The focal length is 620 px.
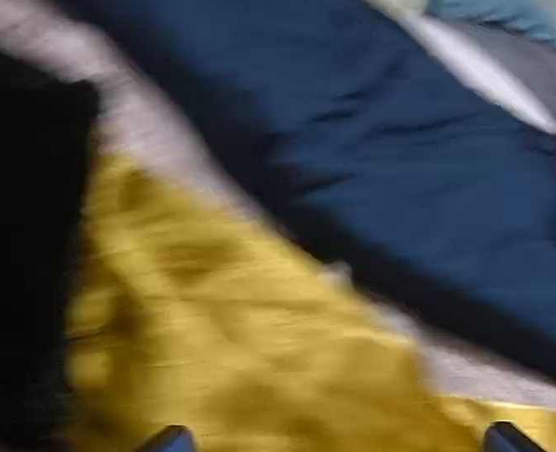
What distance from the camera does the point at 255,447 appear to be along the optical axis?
7.46 inches

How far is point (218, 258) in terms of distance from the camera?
235 millimetres

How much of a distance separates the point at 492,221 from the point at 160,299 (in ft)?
0.793

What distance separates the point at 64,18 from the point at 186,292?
0.717ft

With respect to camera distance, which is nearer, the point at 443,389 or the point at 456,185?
the point at 443,389

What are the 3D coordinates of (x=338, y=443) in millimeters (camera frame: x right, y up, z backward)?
(20, -74, -202)

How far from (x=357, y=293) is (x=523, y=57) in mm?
1262

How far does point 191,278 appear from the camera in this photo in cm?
22.5

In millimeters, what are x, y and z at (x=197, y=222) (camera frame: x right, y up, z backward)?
(-31, 2, -241)

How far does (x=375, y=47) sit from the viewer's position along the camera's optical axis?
48.1 cm

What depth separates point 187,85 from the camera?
0.338 metres

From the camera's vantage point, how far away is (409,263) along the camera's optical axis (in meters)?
0.325

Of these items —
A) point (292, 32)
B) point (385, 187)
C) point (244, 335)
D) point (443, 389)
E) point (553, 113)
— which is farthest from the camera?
point (553, 113)

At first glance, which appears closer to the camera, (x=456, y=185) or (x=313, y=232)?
(x=313, y=232)

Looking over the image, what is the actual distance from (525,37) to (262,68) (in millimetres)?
1569

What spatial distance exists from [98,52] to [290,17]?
0.155 meters

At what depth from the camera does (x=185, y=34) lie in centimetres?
34.5

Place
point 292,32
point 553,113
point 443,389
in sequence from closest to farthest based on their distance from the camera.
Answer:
point 443,389
point 292,32
point 553,113

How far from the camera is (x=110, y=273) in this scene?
214 mm

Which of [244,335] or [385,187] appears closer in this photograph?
[244,335]

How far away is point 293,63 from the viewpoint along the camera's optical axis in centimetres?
39.0

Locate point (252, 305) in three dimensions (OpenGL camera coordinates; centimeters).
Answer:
(-0.9, -2.9, -22.3)

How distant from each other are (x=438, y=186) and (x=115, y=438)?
0.859ft
